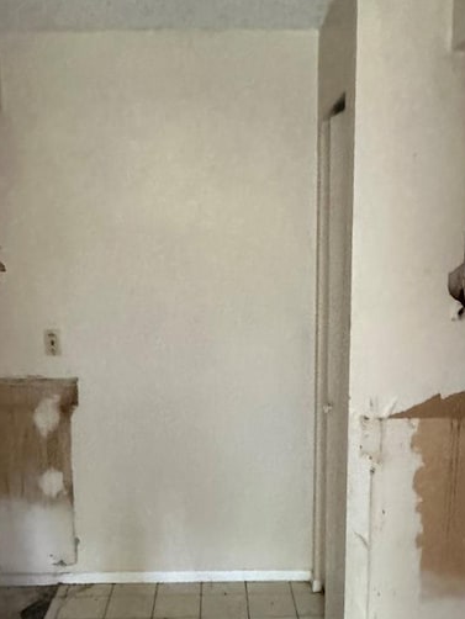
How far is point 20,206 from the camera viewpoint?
3.12 meters

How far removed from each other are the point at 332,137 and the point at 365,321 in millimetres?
874

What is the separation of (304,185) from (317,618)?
5.93 feet

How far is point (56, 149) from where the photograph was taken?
3.12 m

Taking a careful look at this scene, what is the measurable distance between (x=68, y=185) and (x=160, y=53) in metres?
0.65

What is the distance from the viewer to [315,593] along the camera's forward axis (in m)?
3.15

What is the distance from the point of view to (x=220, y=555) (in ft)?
10.7

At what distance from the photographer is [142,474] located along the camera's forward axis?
3229 millimetres

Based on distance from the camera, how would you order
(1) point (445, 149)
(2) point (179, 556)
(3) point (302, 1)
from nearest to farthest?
(1) point (445, 149), (3) point (302, 1), (2) point (179, 556)

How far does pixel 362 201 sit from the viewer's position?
232cm

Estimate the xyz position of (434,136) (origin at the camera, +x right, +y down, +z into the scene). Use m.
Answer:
(0.61, -0.52, 2.31)

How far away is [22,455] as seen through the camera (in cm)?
321

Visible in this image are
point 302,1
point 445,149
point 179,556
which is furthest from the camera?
point 179,556

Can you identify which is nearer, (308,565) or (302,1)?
(302,1)

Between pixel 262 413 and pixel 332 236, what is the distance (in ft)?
2.78

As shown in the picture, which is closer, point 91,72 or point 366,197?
point 366,197

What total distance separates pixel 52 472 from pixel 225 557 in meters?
0.87

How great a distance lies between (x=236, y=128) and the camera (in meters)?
3.13

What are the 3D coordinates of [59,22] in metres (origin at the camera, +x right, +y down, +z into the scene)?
(-0.67, -1.10, 2.97)

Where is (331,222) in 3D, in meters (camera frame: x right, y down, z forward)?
(0.38, -0.33, 2.93)

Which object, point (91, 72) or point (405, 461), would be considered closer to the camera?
point (405, 461)

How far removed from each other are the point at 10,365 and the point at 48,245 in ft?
1.79

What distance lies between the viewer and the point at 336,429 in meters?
2.76
